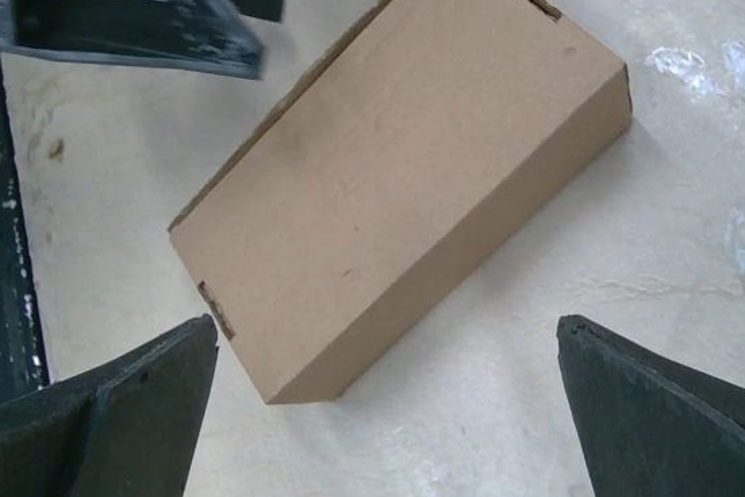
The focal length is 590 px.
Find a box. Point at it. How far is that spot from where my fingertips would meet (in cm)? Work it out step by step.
Where the fingertips would meet: pixel (387, 314), depth ≈ 14.8 cm
Box: pixel (449, 114), depth ≈ 22.1 cm
Ahead = object depth − fingertip depth = 22.1 − 14.8 = 7.3 cm
Right of the fingertips ≈ 2.2 cm
Down from the fingertips ≈ -6.2 cm
Distance = √(ahead² + right² + down²) = √(7.3² + 2.2² + (-6.2)²) = 9.8 cm
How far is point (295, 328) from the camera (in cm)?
22.6
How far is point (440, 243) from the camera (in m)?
0.213
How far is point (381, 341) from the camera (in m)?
0.250
